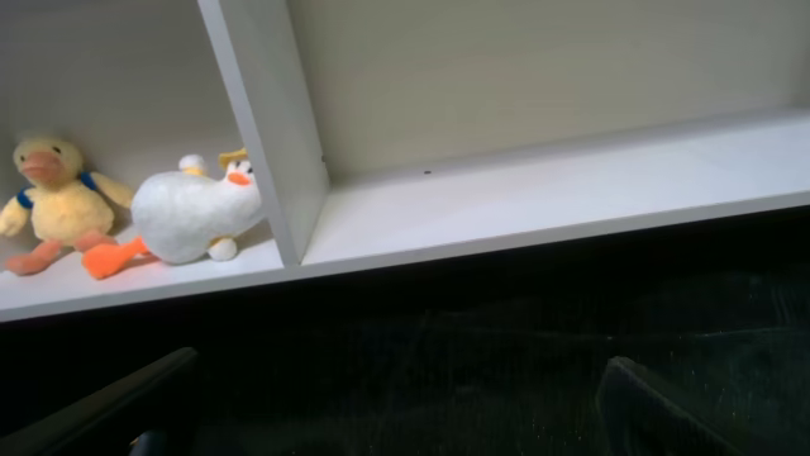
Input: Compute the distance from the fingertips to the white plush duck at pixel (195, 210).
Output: approx 28.2 centimeters
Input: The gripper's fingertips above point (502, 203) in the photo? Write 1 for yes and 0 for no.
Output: 0.
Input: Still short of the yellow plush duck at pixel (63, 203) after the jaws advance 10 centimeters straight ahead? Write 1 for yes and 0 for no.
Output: 1
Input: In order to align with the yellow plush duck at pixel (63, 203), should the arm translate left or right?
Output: I'm going with left.
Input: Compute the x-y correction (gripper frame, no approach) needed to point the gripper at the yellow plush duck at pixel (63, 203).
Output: Move the gripper 32.6 centimeters to the left and 8.6 centimeters down.
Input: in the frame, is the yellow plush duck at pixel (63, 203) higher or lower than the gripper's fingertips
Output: The yellow plush duck at pixel (63, 203) is higher in the frame.
